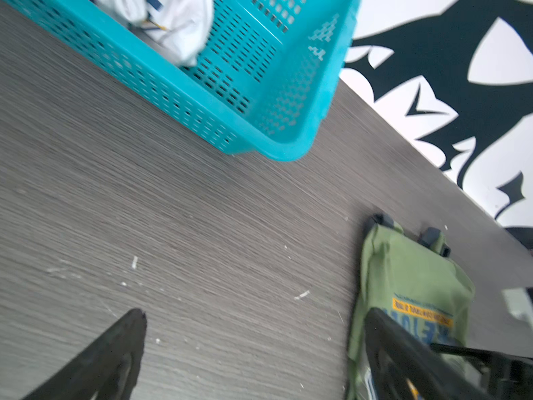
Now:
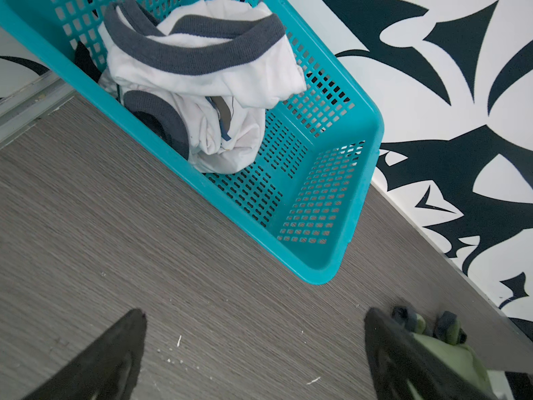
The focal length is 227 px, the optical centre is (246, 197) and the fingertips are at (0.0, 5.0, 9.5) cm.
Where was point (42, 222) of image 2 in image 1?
out of view
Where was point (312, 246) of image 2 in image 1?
[281, 132]
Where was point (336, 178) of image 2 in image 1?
[307, 63]
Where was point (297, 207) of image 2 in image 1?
[267, 109]
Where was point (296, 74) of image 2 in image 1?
out of view
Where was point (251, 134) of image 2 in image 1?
[192, 8]
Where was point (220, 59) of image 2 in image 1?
out of view
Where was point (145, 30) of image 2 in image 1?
out of view
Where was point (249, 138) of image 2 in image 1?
[190, 13]
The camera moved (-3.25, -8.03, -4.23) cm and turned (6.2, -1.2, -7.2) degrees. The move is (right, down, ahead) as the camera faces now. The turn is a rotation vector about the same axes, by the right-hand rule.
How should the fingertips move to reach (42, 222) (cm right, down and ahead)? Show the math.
In image 1: out of view, so can't triangulate
Depth by eye ≈ 21.8 cm
Right of the camera = (x - centre x) · depth / focal length = (42 - 246) · 21.8 / 227 = -19.6 cm
Down from the camera = (y - centre y) · depth / focal length = (222 - 197) · 21.8 / 227 = 2.4 cm
Offset = (right, down, depth) - fingertips = (-19.6, 2.4, 21.8) - (0.0, 5.0, 9.5) = (-19.6, -2.6, 12.3) cm
Between the fingers? no
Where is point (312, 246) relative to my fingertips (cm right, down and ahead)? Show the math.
In image 1: (281, 132)
Lens distortion: small, but non-square pixels can throw off triangulation
Depth by eye ≈ 25.7 cm
Right of the camera ≈ 7.4 cm
Down from the camera ≈ 5.2 cm
Offset = (right, down, depth) - fingertips = (7.4, 5.2, 25.7) - (0.0, 5.0, 9.5) = (7.4, 0.2, 16.2) cm
Between the fingers? no
